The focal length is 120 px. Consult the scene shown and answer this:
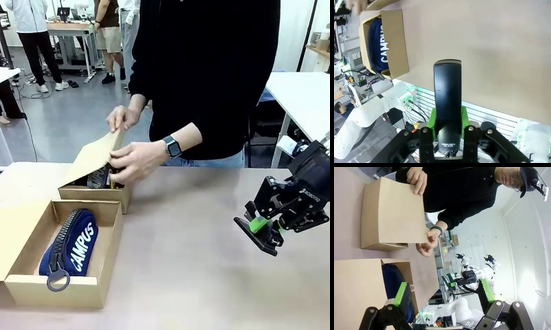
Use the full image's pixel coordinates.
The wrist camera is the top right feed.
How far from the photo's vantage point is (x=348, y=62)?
1.659m

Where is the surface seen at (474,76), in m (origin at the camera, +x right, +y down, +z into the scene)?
(0.085, -0.018, 0.319)

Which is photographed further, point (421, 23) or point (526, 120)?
point (526, 120)

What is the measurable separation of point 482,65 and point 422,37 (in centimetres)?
20.5

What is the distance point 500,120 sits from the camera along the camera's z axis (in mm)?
481

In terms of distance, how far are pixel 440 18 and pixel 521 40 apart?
21.3cm

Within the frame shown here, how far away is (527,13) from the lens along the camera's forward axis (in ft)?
0.588

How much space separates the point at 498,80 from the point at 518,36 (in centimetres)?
11.9

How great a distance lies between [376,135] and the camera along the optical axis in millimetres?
3219

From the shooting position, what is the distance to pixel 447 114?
0.394 ft

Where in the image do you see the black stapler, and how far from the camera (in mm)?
[447, 92], 116 mm

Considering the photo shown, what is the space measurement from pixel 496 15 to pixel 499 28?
31 millimetres

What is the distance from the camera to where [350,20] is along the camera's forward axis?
2694mm

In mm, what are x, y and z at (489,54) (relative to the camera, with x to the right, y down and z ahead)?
(111, -68, 272)

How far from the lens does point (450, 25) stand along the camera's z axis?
293 millimetres

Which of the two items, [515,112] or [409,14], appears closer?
[515,112]

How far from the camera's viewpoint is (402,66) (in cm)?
43.4

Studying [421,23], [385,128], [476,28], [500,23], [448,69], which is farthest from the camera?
[385,128]
